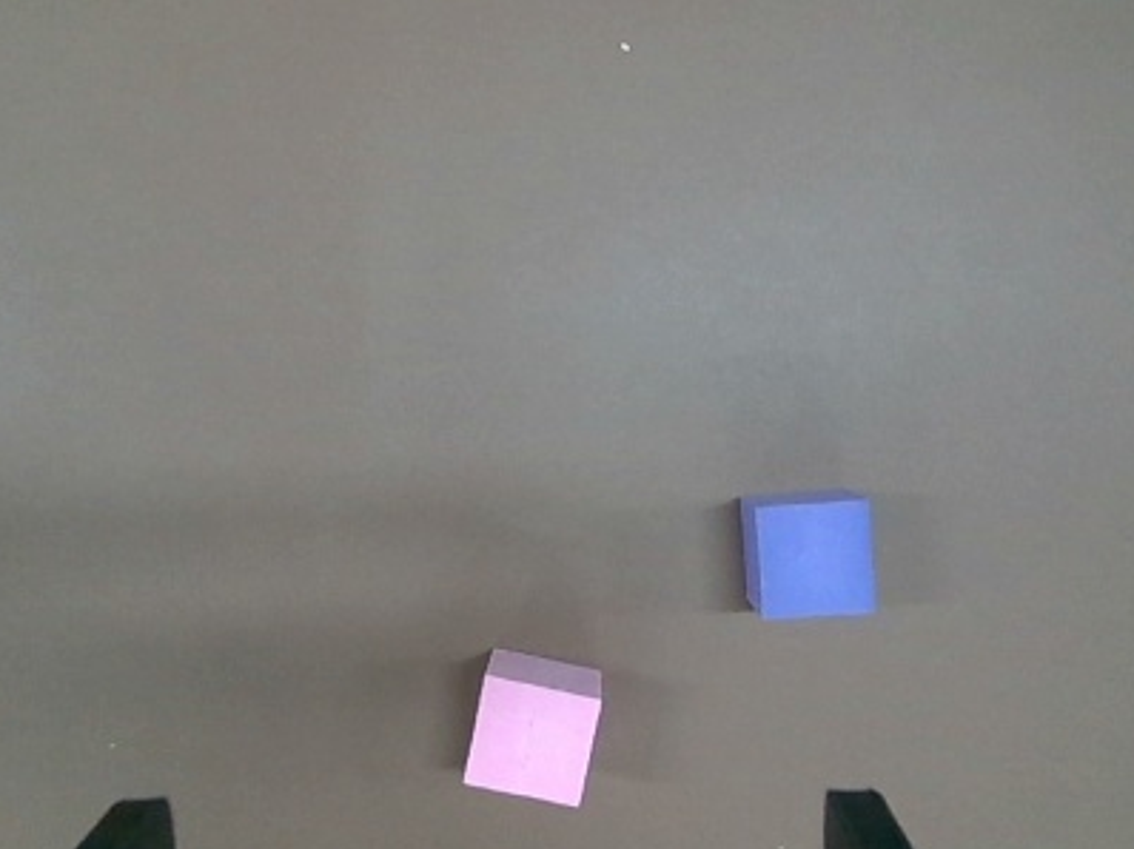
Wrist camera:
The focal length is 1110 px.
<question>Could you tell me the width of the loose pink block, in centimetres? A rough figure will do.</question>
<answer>6 centimetres</answer>
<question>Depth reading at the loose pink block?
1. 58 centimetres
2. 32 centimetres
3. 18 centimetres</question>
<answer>1</answer>
